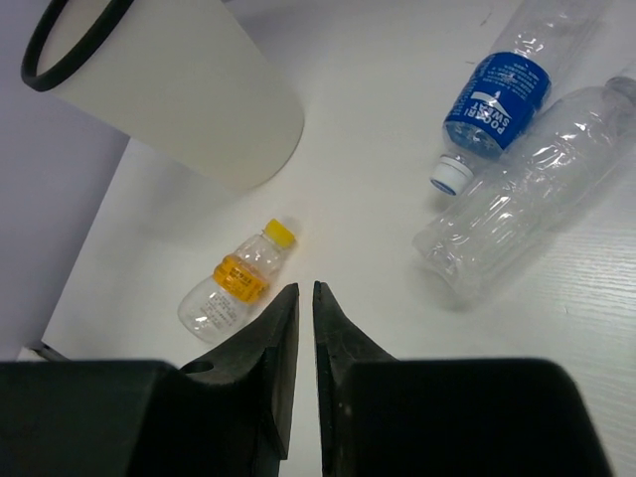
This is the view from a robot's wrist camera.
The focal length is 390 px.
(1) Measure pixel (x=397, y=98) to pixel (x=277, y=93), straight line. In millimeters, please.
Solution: 135 millimetres
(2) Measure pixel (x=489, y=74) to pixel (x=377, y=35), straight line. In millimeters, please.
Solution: 229 millimetres
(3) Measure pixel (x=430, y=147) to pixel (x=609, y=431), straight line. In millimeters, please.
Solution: 268 millimetres
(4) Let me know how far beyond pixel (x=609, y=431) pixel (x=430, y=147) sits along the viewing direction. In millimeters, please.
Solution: 145 millimetres
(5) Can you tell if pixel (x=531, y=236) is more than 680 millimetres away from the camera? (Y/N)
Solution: N
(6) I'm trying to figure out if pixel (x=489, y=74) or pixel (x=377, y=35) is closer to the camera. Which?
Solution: pixel (x=489, y=74)
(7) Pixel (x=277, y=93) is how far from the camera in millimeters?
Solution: 450 millimetres
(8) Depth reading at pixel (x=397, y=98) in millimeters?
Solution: 436 millimetres
